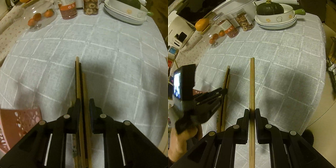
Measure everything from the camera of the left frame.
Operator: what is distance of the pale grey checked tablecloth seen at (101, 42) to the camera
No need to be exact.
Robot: 17 centimeters
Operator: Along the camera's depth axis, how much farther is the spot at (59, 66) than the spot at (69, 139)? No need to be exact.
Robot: 4 centimeters
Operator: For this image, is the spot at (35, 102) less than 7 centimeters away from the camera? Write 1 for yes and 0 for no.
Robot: 0
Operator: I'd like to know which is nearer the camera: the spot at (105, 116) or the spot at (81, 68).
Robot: The spot at (105, 116)
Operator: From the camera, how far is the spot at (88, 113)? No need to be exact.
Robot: 13 centimeters
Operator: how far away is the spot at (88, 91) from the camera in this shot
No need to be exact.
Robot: 14 centimeters
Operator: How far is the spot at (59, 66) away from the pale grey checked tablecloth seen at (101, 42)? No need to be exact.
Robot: 11 centimeters
